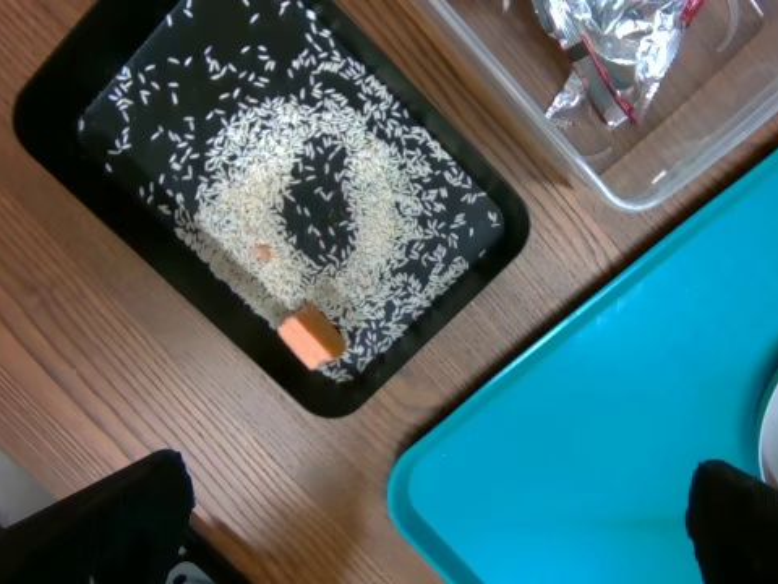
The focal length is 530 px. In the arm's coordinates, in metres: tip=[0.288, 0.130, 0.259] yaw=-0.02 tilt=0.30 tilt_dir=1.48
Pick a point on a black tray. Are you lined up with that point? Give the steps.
Black tray: pixel (117, 25)
Where the gripper would land: (430, 283)
Offset right in the image ≈ -0.186 m
Offset up in the image ≈ 0.154 m
Image right, in the arm's axes = (cos(yaw), sin(yaw)) = (cos(-0.02), sin(-0.02)) = (1.000, -0.020)
Image up, in the arm's axes = (-sin(yaw), cos(yaw)) = (0.020, 1.000)
Move = offset right · image right + offset up · image up = -0.186 · (1.000, -0.020) + 0.154 · (0.020, 1.000) = (-0.183, 0.158) m
Goal = tip + move = (0.288, 0.130) + (-0.183, 0.158) = (0.105, 0.288) m
Length of the move = √((-0.183)² + 0.158²) = 0.242 m
Lined up (within 0.02 m)? 0.242 ≥ 0.02, so no
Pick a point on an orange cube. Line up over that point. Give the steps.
Orange cube: pixel (312, 338)
Where the gripper would land: (430, 283)
Offset right in the image ≈ -0.072 m
Offset up in the image ≈ -0.029 m
Image right, in the arm's axes = (cos(yaw), sin(yaw)) = (cos(-0.02), sin(-0.02)) = (1.000, -0.020)
Image up, in the arm's axes = (-sin(yaw), cos(yaw)) = (0.020, 1.000)
Move = offset right · image right + offset up · image up = -0.072 · (1.000, -0.020) + (-0.029) · (0.020, 1.000) = (-0.073, -0.028) m
Goal = tip + move = (0.288, 0.130) + (-0.073, -0.028) = (0.215, 0.102) m
Length of the move = √((-0.073)² + (-0.028)²) = 0.078 m
Lined up before moving (within 0.02 m)? 0.078 ≥ 0.02, so no
